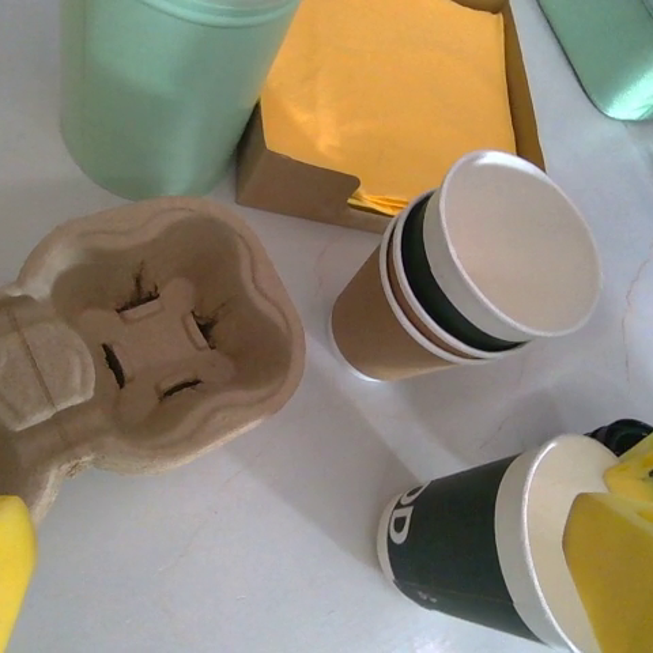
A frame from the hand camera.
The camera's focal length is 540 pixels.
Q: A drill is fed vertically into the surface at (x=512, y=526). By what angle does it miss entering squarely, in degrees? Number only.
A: 84
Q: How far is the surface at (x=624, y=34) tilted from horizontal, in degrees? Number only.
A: 88
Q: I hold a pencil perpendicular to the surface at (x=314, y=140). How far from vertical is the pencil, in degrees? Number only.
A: 5
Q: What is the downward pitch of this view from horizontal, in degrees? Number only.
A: 59
